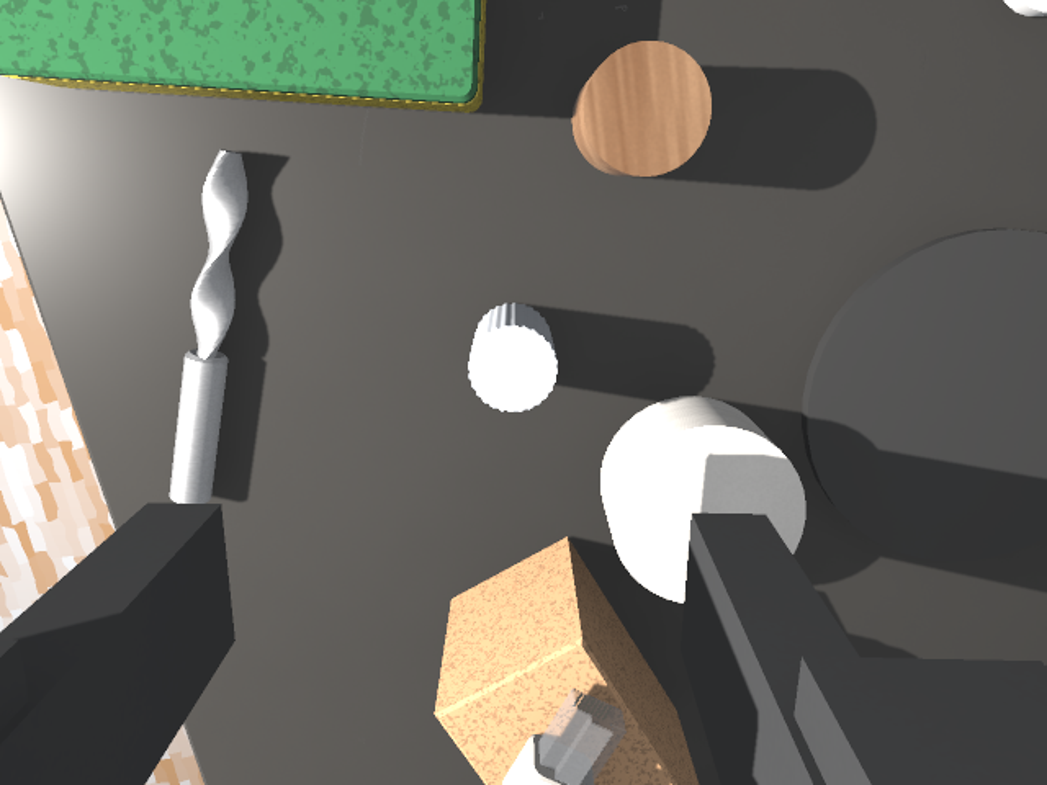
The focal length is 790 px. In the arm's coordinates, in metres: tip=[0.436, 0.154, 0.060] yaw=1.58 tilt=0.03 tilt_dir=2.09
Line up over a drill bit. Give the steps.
Drill bit: pixel (210, 336)
Spot straight below the gripper: (481, 402)
Gap right in the picture ≈ -0.063 m
Gap up in the picture ≈ 0.018 m
Picture right, in the arm's axes = (cos(yaw), sin(yaw)) = (cos(1.58), sin(1.58)) = (-0.009, 1.000)
Picture up, in the arm's axes = (-sin(yaw), cos(yaw)) = (-1.000, -0.009)
Move = gap right × picture right + gap up × picture up = -0.063 × (-0.009, 1.000) + 0.018 × (-1.000, -0.009) = (-0.017, -0.063) m
Goal = tip + move = (0.436, 0.154) + (-0.017, -0.063) = (0.419, 0.091) m
Distance to move = √((-0.017)² + (-0.063)²) = 0.065 m
Lined up already (within 0.02 m)? 0.065 ≥ 0.02, so no
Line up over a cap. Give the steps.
Cap: pixel (512, 358)
Spot straight below the gripper: (481, 402)
Gap right in the picture ≈ 0.008 m
Gap up in the picture ≈ 0.018 m
Picture right, in the arm's axes = (cos(yaw), sin(yaw)) = (cos(1.58), sin(1.58)) = (-0.009, 1.000)
Picture up, in the arm's axes = (-sin(yaw), cos(yaw)) = (-1.000, -0.009)
Move = gap right × picture right + gap up × picture up = 0.008 × (-0.009, 1.000) + 0.018 × (-1.000, -0.009) = (-0.018, 0.008) m
Goal = tip + move = (0.436, 0.154) + (-0.018, 0.008) = (0.418, 0.162) m
Distance to move = √((-0.018)² + 0.008²) = 0.01970 m
Lined up already (within 0.02 m)? 0.01970 < 0.02, so yes
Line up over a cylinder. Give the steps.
Cylinder: pixel (689, 476)
Spot straight below the gripper: (481, 402)
Gap right in the picture ≈ 0.048 m
Gap up in the picture ≈ -0.010 m
Picture right, in the arm's axes = (cos(yaw), sin(yaw)) = (cos(1.58), sin(1.58)) = (-0.009, 1.000)
Picture up, in the arm's axes = (-sin(yaw), cos(yaw)) = (-1.000, -0.009)
Move = gap right × picture right + gap up × picture up = 0.048 × (-0.009, 1.000) + (-0.010) × (-1.000, -0.009) = (0.010, 0.048) m
Goal = tip + move = (0.436, 0.154) + (0.010, 0.048) = (0.446, 0.202) m
Distance to move = √(0.010² + 0.048²) = 0.049 m
Lined up already (within 0.02 m)? 0.049 ≥ 0.02, so no
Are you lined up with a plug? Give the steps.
Plug: pixel (570, 744)
Spot straight below the gripper: (481, 402)
Gap right in the picture ≈ 0.020 m
Gap up in the picture ≈ -0.053 m
Picture right, in the arm's axes = (cos(yaw), sin(yaw)) = (cos(1.58), sin(1.58)) = (-0.009, 1.000)
Picture up, in the arm's axes = (-sin(yaw), cos(yaw)) = (-1.000, -0.009)
Move = gap right × picture right + gap up × picture up = 0.020 × (-0.009, 1.000) + (-0.053) × (-1.000, -0.009) = (0.053, 0.020) m
Goal = tip + move = (0.436, 0.154) + (0.053, 0.020) = (0.489, 0.174) m
Distance to move = √(0.053² + 0.020²) = 0.057 m
Lined up (within 0.02 m)? 0.057 ≥ 0.02, so no
